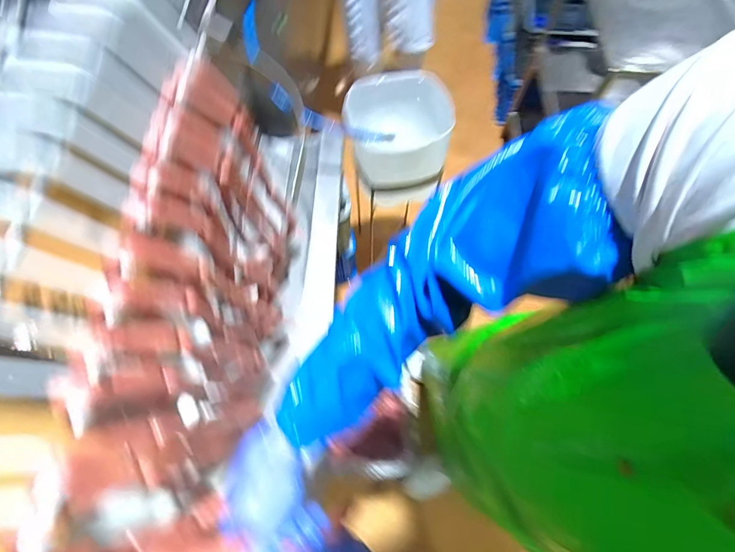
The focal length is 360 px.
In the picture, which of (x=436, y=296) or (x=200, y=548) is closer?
(x=436, y=296)

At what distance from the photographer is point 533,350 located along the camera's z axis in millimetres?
358

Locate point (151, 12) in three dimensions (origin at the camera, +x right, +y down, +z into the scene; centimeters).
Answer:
(-28.6, -34.9, 47.9)

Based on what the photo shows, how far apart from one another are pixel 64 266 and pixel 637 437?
1.575ft

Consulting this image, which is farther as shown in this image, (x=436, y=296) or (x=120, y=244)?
(x=120, y=244)

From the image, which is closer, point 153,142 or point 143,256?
point 143,256

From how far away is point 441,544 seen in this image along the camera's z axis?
119.7 cm

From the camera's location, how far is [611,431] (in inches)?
9.41

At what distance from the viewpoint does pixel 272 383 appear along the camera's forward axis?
0.83 metres

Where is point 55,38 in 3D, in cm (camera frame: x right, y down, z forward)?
(-36.6, -27.9, 42.6)

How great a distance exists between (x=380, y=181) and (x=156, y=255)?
0.79 meters

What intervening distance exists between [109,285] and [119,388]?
0.341ft

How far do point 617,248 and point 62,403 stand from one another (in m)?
0.46

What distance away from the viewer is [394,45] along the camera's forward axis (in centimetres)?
154.7

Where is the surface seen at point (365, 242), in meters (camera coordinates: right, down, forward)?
(-0.007, -0.152, 1.648)

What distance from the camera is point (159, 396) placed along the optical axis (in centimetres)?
39.3

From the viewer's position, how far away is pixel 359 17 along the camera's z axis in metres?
1.40

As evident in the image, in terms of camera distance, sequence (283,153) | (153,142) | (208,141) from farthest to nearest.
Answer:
(283,153) > (208,141) > (153,142)

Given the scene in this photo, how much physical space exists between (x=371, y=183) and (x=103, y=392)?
3.016ft

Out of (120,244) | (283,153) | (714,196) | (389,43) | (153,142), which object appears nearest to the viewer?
(714,196)

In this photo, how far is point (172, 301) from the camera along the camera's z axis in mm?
428

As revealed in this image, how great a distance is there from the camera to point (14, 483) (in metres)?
0.29

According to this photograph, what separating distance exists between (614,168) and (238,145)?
0.55 metres
